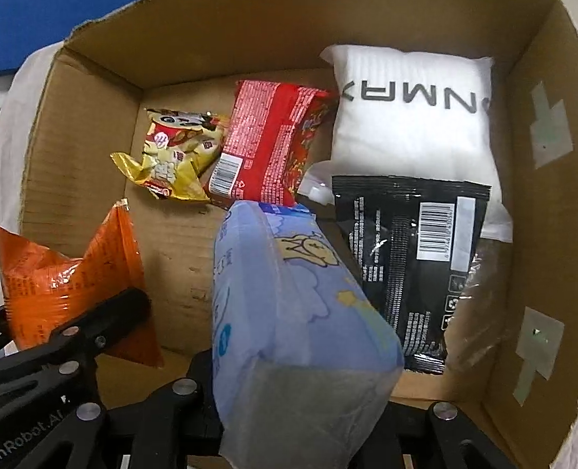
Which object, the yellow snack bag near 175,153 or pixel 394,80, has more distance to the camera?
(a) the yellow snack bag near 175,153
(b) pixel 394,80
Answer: a
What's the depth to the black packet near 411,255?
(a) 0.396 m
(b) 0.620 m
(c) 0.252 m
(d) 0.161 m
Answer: d
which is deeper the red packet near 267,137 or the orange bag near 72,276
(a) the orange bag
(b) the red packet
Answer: b
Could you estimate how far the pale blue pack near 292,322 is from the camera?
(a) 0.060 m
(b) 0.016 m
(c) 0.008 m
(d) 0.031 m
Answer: a
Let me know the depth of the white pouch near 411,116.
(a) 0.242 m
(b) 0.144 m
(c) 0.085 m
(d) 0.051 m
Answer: b
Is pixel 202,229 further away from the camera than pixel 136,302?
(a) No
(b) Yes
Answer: b
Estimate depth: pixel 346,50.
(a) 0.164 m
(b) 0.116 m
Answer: a
